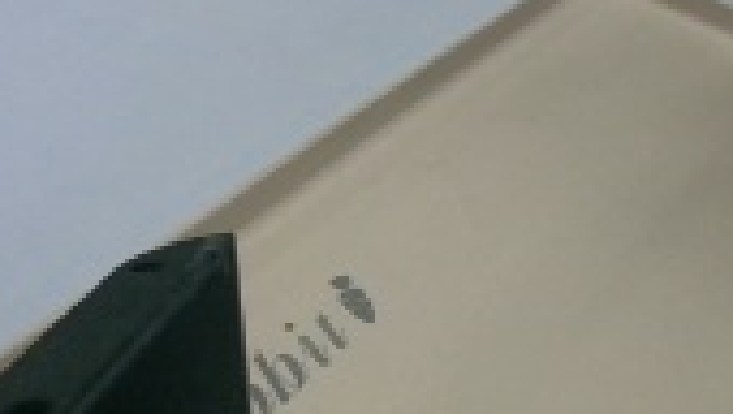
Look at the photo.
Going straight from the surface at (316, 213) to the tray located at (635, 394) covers 11.5cm.
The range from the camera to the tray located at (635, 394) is 25.9cm.
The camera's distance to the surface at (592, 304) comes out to 28.4cm.
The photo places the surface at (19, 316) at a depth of 27.4cm.
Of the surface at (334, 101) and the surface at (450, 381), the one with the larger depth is the surface at (334, 101).
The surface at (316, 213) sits 30.6cm from the camera.
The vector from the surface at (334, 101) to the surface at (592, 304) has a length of 13.4cm.
